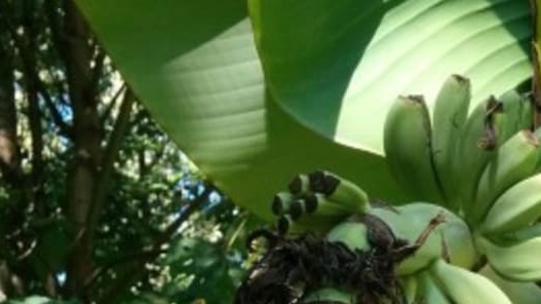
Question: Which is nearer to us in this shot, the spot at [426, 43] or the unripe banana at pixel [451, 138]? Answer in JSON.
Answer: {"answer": "unripe banana at pixel [451, 138]"}

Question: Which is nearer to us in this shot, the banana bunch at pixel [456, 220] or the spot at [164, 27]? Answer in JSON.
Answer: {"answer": "banana bunch at pixel [456, 220]"}

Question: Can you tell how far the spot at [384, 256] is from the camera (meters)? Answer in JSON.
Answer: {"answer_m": 1.014}

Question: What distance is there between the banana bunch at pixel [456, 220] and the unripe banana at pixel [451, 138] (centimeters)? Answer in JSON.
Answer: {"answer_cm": 12.4}

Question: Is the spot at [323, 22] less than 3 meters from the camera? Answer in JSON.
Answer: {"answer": true}

